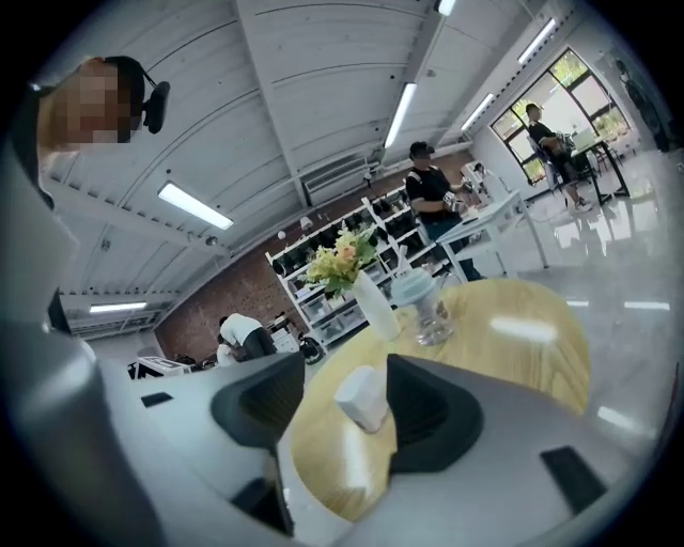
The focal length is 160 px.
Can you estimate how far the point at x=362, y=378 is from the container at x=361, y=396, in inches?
about 1.0 in
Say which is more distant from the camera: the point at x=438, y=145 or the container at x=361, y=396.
the point at x=438, y=145
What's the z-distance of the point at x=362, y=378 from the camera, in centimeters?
about 20.2 cm
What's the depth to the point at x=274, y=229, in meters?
about 3.220 m
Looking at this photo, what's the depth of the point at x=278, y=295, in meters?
about 3.264 m
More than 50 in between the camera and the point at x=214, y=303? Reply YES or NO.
YES
